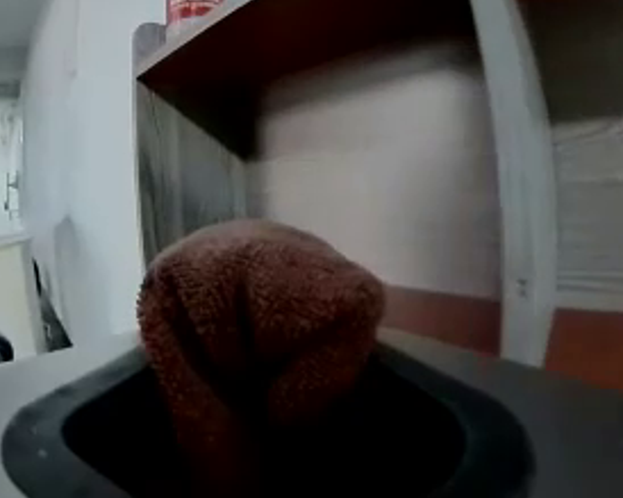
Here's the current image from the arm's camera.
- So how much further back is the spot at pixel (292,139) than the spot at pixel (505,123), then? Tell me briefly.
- That's about 23.3 cm.
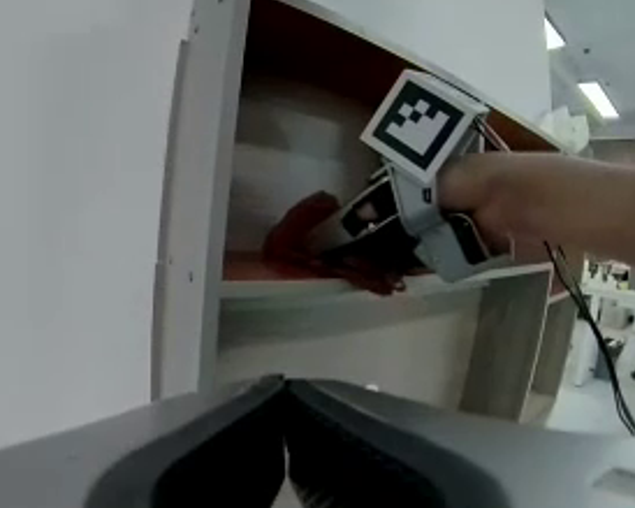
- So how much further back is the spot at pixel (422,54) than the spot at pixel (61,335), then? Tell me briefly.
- That's about 21.3 cm.
